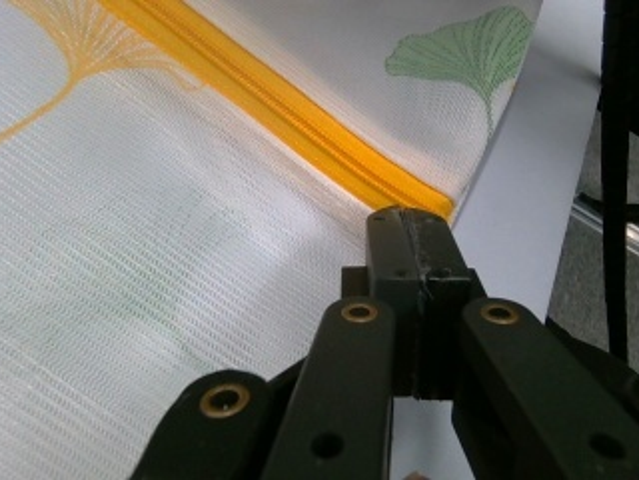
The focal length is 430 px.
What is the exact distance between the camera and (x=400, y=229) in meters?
0.090

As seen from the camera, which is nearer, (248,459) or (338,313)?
(248,459)

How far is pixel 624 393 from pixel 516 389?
15 millimetres

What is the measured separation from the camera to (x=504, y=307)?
0.068 metres

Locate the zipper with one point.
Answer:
(266, 95)

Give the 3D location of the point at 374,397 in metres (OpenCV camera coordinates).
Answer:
(0.007, 0.020, 0.053)

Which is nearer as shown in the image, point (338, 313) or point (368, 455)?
point (368, 455)

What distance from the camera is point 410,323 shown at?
0.075 metres

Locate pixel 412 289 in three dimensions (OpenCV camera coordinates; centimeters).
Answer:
(1.6, 0.8, 7.3)

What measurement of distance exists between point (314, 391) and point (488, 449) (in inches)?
1.18

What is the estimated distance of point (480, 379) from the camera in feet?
0.199

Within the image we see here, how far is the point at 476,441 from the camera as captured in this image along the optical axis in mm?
67

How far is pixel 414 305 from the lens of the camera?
7.4 centimetres

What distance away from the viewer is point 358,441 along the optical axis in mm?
48

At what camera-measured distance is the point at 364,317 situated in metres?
0.071
